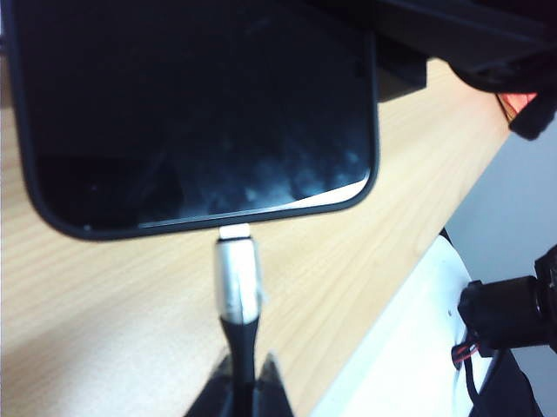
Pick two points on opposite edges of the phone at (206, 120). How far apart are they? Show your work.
True span ≈ 7.6 cm
Edges: (16, 120), (377, 120)
Span in the image = 377 - 16 = 361 px
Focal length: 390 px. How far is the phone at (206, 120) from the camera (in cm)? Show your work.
Depth = focal length * true span / span in the image = 390 * 7.6 / 361 = 8.2 cm
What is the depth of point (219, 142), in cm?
8.2
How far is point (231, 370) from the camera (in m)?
0.09
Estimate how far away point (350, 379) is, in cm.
23.8
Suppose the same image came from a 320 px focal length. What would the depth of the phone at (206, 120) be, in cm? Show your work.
Depth = focal length * true span / span in the image = 320 * 7.6 / 361 = 6.7 cm
